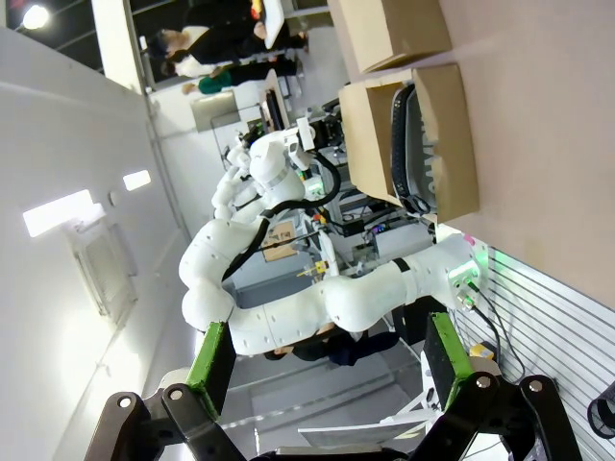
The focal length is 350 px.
The box at (408, 96) — depth?
[A] 1.6 feet
[B] 4.6 feet
[C] 2.7 feet
[A] 1.6 feet
which one is more distant the spot at (533, 32) or the spot at (176, 213)
[A] the spot at (533, 32)
[B] the spot at (176, 213)
[B] the spot at (176, 213)
Depth-wise, the spot at (517, 348) or the spot at (46, 229): which comes first?
[A] the spot at (46, 229)
[B] the spot at (517, 348)
[B] the spot at (517, 348)
What distance is there between the box at (408, 96) and the spot at (46, 229)?
[A] 5.6 feet
[B] 8.0 feet
[C] 3.9 feet
[D] 11.4 feet
[B] 8.0 feet
From the camera, how far is the spot at (344, 236)?
[A] 8.2 feet
[B] 4.2 feet
[A] 8.2 feet
is the spot at (382, 389) nearer to camera compared to the spot at (66, 423)
[A] Yes
[B] No
[B] No
What distance separates the spot at (517, 348) from the spot at (66, 423)?
[A] 28.6 feet
[B] 14.5 feet
[C] 3.7 feet
[D] 7.3 feet
[D] 7.3 feet
